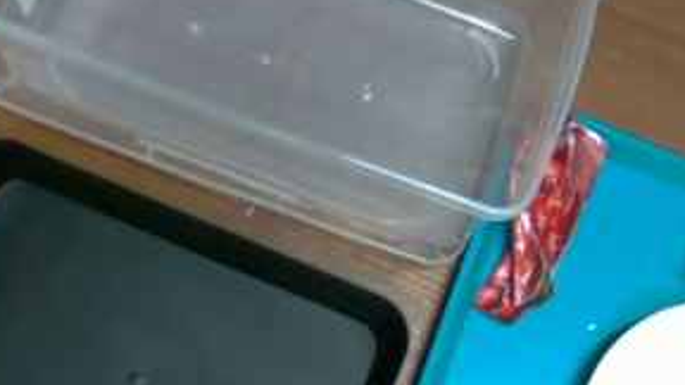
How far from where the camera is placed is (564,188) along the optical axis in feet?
1.583

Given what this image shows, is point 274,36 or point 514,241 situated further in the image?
point 274,36

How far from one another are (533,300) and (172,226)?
0.222 metres

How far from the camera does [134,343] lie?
1.422 feet

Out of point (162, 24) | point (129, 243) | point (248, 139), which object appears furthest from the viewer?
point (162, 24)

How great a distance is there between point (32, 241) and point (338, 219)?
0.182 metres

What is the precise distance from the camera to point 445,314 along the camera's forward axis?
457 mm

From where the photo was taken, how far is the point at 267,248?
1.513 feet

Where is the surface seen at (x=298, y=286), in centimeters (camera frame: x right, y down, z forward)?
(-2.6, 5.6, 45.6)

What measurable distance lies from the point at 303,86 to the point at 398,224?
0.113m

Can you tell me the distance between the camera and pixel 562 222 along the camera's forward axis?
0.480 m

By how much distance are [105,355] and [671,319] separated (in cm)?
33.5

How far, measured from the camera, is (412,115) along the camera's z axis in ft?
1.661

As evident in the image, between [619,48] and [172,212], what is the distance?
12.79 inches

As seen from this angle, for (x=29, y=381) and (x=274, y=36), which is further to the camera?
(x=274, y=36)

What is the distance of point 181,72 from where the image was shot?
495mm

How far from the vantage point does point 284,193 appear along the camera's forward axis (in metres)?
0.469

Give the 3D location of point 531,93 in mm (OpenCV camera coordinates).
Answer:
(110, -57, 468)

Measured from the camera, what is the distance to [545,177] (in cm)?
48.2

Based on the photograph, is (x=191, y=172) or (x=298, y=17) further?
(x=298, y=17)

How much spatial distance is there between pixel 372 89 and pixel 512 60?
0.315 feet

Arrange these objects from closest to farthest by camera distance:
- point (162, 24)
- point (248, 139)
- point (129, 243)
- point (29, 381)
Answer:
point (248, 139)
point (29, 381)
point (129, 243)
point (162, 24)

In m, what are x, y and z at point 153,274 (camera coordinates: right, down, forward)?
(-0.111, 0.048, 0.448)
